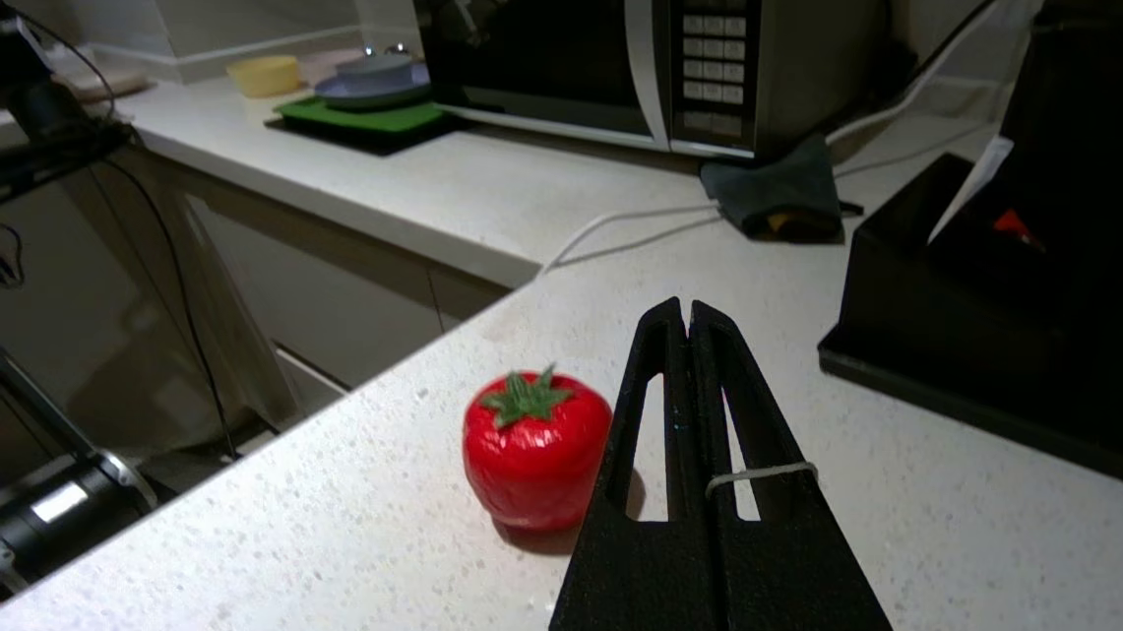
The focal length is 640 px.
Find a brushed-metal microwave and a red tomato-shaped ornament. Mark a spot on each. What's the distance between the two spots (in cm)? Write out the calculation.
Brushed-metal microwave: at (689, 74), depth ≈ 61.7 cm
Red tomato-shaped ornament: at (535, 418), depth ≈ 29.7 cm
Gap across the image ≈ 32.0 cm
Depth gap = 61.7 − 29.7 = 32.0 cm
Total distance = √(gap across the image² + depth gap²) = √(32.0² + 32.0²) = 45.3 cm
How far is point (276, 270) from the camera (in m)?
0.99
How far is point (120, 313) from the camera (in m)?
1.23
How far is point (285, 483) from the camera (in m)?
0.36
